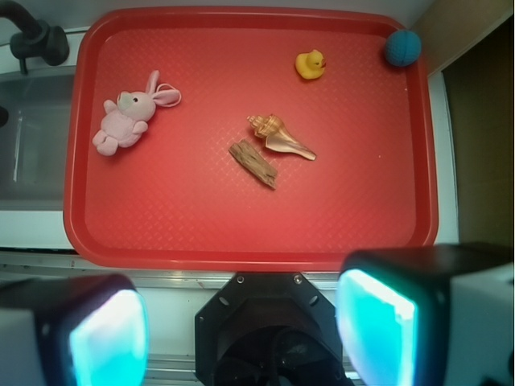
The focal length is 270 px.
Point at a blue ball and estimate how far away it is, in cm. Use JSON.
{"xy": [402, 47], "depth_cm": 28.4}
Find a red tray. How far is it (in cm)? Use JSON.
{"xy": [242, 233], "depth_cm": 28.6}
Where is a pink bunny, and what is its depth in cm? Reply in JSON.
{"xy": [127, 115], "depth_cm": 26.6}
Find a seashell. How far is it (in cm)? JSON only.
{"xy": [278, 135], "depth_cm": 27.1}
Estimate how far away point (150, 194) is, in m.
0.289
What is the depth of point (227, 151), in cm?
29.4
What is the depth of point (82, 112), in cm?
28.6
